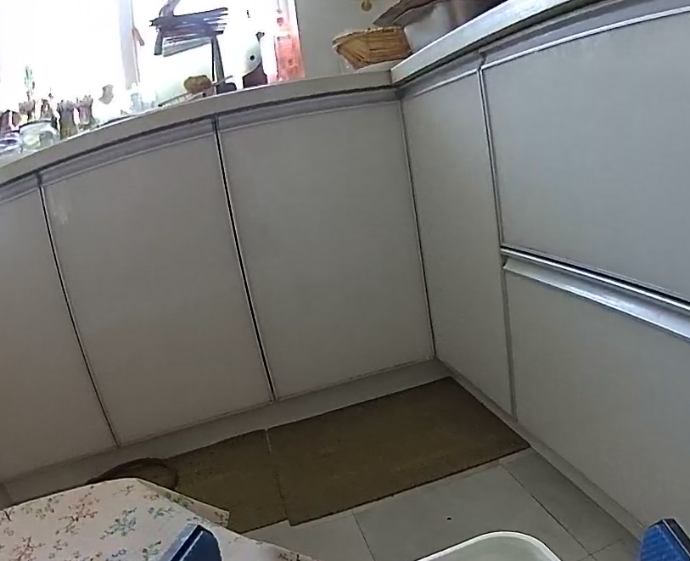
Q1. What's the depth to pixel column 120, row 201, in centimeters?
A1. Approx. 103.4 centimeters

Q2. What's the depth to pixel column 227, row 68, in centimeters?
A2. Approx. 143.5 centimeters

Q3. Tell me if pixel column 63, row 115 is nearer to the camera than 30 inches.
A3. No

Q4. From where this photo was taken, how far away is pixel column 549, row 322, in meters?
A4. Approx. 0.715 meters

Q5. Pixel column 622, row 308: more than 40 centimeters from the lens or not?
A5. Yes

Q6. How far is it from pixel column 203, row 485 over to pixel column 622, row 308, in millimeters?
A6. Approx. 904 millimeters

